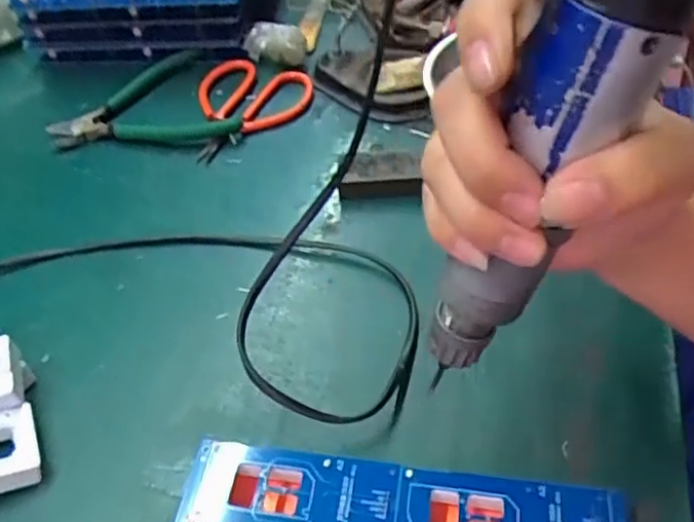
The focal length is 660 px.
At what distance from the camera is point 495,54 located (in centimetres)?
17.8

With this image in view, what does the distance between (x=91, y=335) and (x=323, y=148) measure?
20.8 cm

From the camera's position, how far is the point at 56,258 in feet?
1.41

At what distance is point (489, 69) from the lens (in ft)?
0.59

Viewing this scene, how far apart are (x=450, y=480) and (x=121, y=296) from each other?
0.23m

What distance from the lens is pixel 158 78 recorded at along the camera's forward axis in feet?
1.82

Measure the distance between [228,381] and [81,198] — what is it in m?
0.21

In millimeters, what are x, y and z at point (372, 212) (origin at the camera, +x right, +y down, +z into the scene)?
(16, -32, 429)

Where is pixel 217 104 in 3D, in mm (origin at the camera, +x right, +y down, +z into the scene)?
(-107, -128, 544)

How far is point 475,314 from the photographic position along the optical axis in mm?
244

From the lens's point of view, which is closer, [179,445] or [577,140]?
[577,140]

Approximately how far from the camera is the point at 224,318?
38.7 centimetres

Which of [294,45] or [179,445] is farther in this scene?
[294,45]

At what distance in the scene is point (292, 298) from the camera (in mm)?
391

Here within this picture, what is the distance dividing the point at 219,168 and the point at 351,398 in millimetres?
220

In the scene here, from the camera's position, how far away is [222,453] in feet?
1.02

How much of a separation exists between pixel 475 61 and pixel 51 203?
40.0cm

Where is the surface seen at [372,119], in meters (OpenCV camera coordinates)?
(0.019, -0.105, 0.492)

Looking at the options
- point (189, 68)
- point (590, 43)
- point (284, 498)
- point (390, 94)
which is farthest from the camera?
point (189, 68)

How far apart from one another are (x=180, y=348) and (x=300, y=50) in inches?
10.96

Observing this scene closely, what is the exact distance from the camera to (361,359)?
359 millimetres

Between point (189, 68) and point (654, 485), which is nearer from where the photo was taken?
point (654, 485)

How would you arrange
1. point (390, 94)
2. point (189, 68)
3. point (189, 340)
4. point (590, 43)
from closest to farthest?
point (590, 43) < point (189, 340) < point (390, 94) < point (189, 68)
